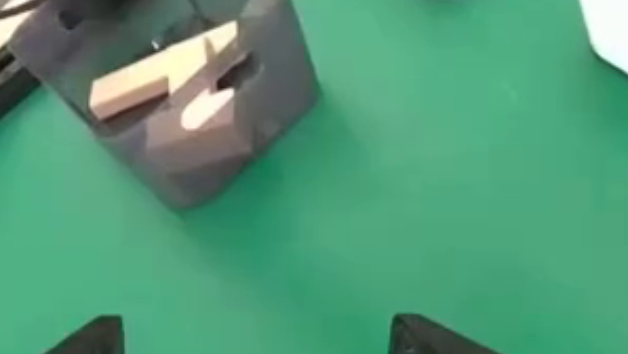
Which is further off, the point at [508, 66] or the point at [234, 22]?
point at [234, 22]

Estimate the depth separation of the point at [74, 175] relative to the point at [13, 338]. Answer in mm. No need to be exact. Leave out the unit.
74

Range to the point at [485, 95] in mm? No need to be exact. Leave out the unit.
388

Where along the depth axis is the point at [355, 207], counting from the camera in mm? No need to be exact. Leave out the unit.
374

How far from the camera would you say the point at [605, 133] is in mm? No need to be exact. Leave out the unit.
348

Work out how far the point at [13, 338] is from the point at [508, 66]. Answer in mm. No need to be exact. Leave out the unit.
338

